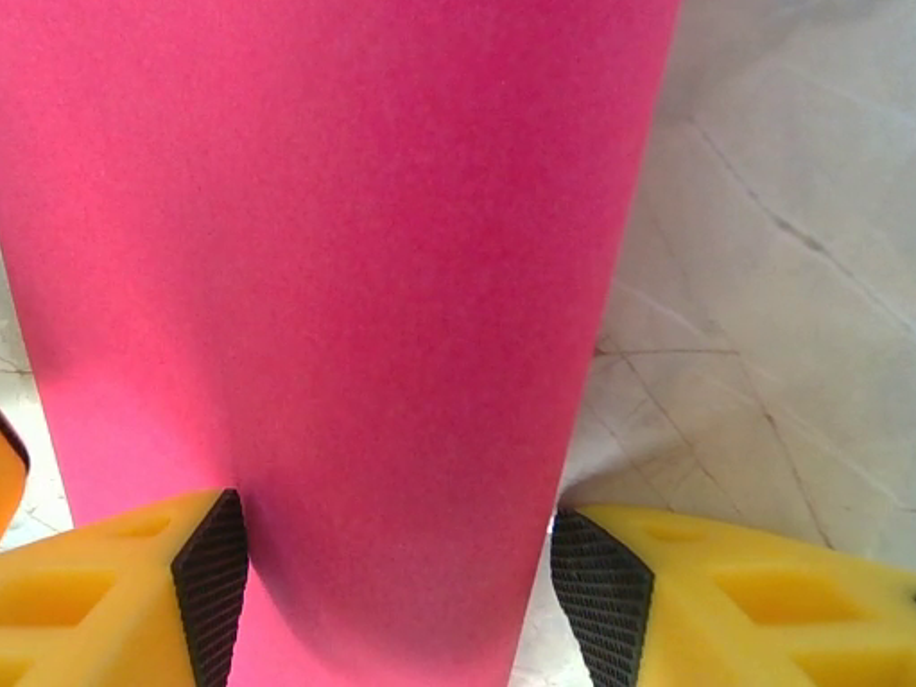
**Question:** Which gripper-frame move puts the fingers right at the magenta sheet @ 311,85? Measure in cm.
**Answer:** 1.1 centimetres left, 5.7 centimetres up, 0.4 centimetres forward

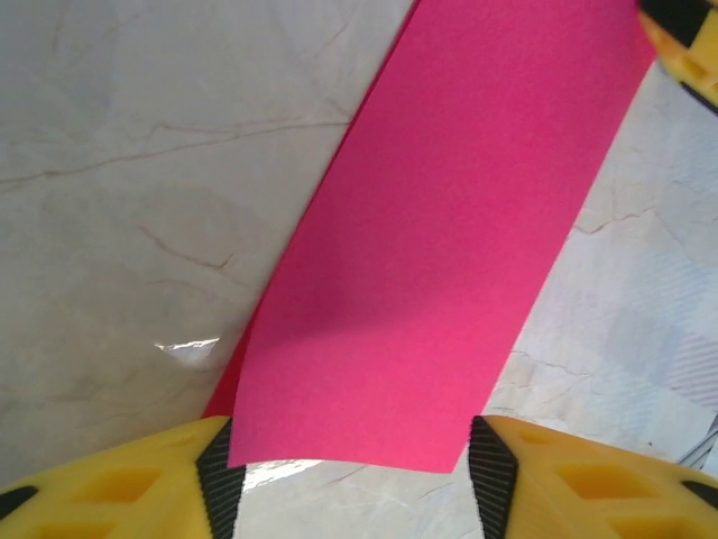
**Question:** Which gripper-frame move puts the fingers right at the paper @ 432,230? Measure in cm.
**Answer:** 2.0 centimetres right, 3.1 centimetres up, 4.0 centimetres forward

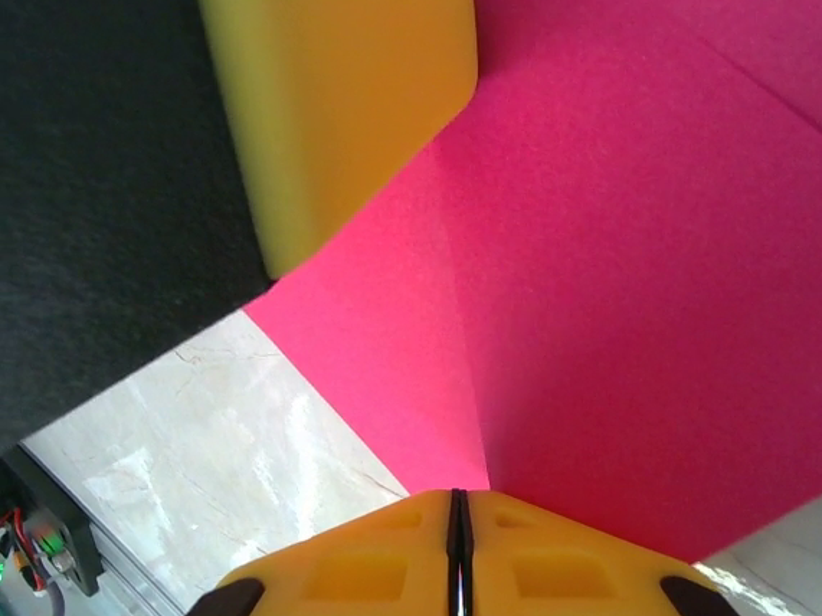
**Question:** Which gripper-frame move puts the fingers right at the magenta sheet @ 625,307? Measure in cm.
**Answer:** 2.1 centimetres right, 3.9 centimetres up, 0.1 centimetres back

